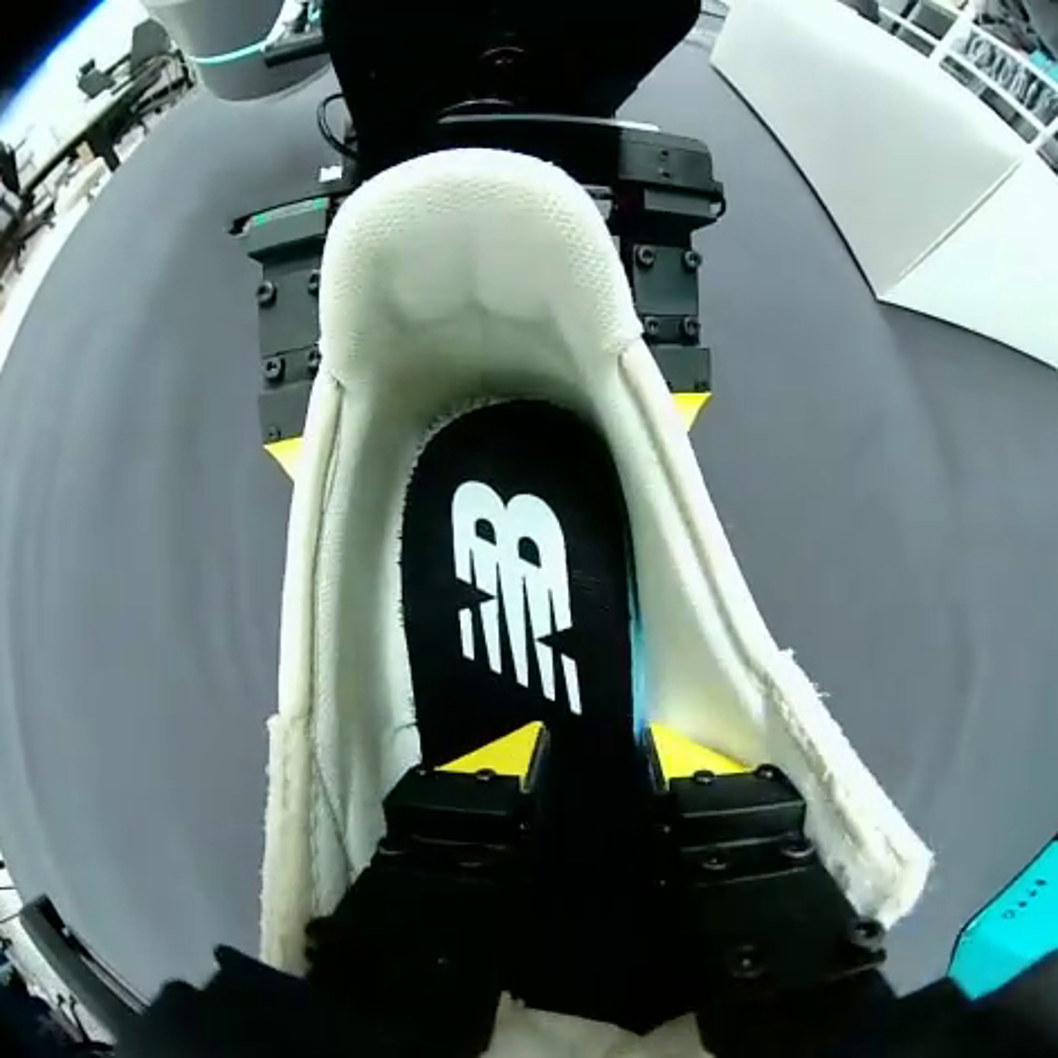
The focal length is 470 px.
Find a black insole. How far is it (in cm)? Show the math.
Pixel: (515, 522)
Edge pixels: (494, 404), (534, 718)
Size in pixels = sqrt((534 - 494)^2 + (718 - 404)^2) = 317 px
Physical size: about 7.8 cm
Distance from the camera = focal length * physical size / size in pixels = 470 * 7.8 / 317 = 11.6 cm
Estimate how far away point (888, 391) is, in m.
0.202
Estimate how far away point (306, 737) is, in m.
0.066
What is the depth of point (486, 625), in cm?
11.0
